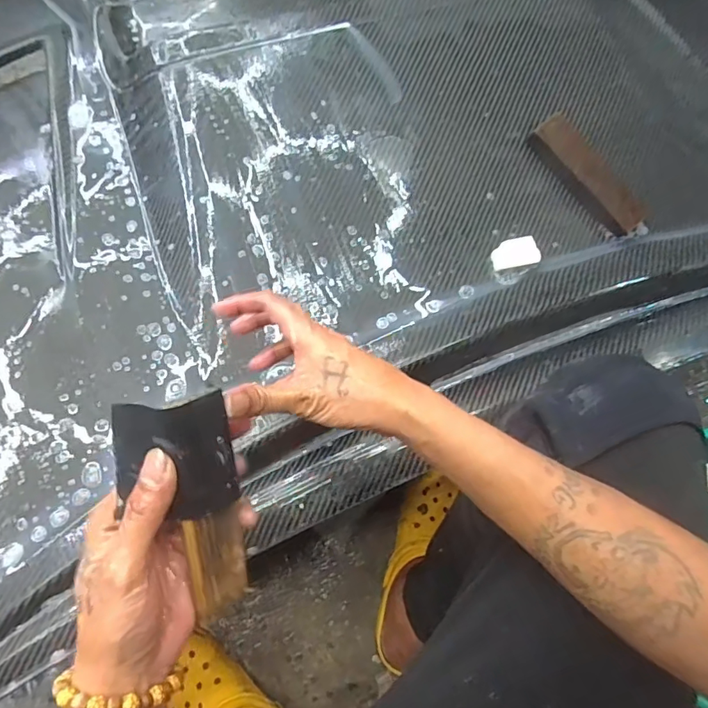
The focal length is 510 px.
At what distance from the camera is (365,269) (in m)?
0.518

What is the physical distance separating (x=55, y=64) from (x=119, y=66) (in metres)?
0.087

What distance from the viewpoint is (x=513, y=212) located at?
55.6cm

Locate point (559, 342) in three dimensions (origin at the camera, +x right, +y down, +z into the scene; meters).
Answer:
(0.219, -0.012, 0.541)

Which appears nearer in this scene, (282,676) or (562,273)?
(562,273)

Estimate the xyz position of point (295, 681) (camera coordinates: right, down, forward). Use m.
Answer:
(-0.078, 0.435, 0.676)

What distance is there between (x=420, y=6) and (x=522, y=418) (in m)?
0.497

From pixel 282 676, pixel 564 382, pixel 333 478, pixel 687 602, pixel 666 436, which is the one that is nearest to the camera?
pixel 687 602

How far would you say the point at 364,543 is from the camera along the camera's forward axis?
0.740 m

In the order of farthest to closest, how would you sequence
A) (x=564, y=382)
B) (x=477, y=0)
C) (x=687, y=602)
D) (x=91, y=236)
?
(x=477, y=0) > (x=91, y=236) > (x=564, y=382) > (x=687, y=602)

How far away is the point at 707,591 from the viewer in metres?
0.280

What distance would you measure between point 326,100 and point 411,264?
0.199 m

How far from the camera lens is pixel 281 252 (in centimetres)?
51.5

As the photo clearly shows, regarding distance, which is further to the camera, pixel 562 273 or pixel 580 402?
pixel 562 273

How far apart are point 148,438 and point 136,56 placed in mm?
494

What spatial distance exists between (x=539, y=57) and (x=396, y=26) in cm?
17.2

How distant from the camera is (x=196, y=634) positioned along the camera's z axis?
2.173 feet

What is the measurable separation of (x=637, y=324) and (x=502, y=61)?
34.1 cm

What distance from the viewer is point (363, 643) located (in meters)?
0.695

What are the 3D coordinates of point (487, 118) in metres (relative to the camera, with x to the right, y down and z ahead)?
(0.149, -0.264, 0.570)

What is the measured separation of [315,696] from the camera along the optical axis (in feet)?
2.201

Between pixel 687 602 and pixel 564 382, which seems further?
pixel 564 382

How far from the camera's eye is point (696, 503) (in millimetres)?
352
